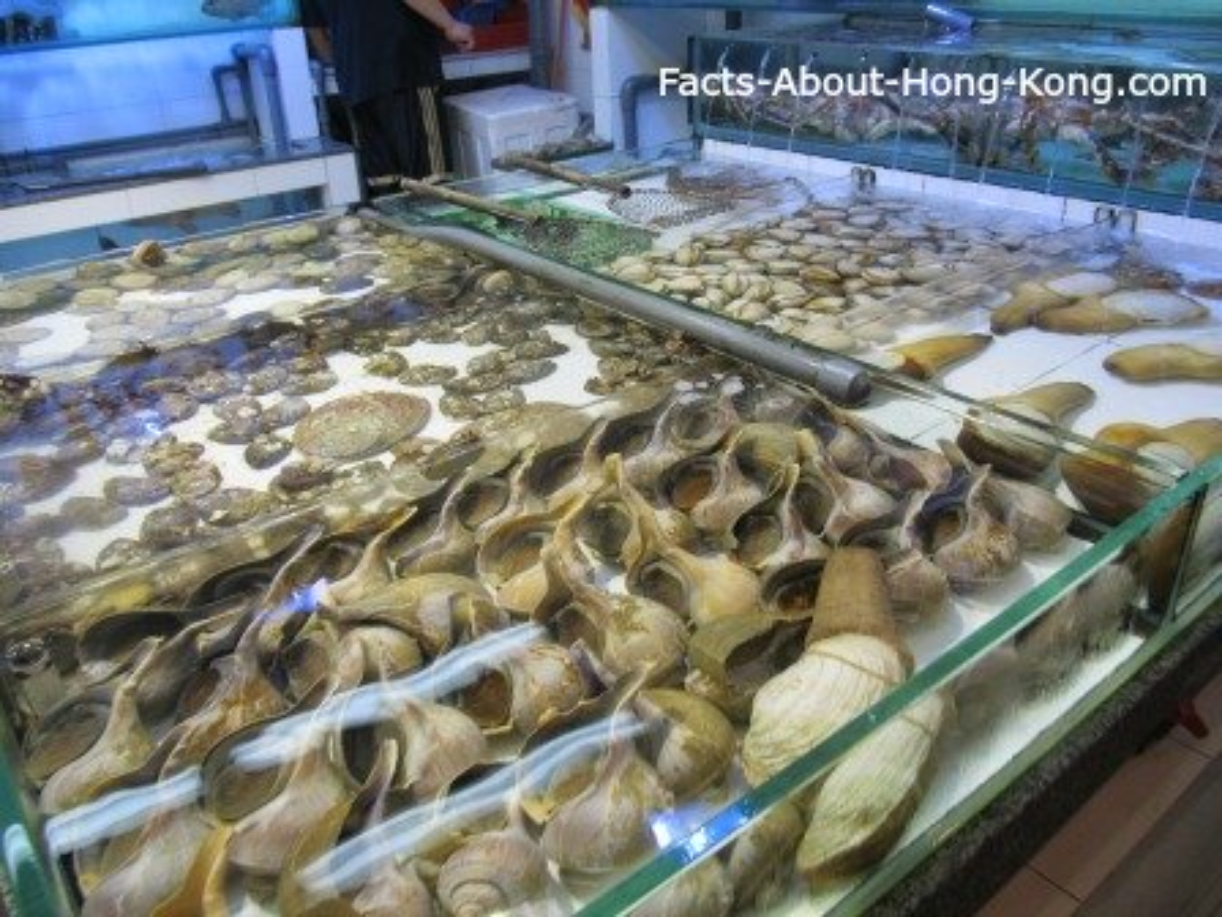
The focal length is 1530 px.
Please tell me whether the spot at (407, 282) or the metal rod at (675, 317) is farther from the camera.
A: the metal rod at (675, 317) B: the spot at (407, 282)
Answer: B
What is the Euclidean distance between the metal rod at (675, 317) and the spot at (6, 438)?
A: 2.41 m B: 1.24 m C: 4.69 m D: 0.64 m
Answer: B
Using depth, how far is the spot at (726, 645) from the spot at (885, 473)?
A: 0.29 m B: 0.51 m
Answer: B
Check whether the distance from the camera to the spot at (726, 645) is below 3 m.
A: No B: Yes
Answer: B
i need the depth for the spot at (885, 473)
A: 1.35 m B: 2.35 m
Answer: B
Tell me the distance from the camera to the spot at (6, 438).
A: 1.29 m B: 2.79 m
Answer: B
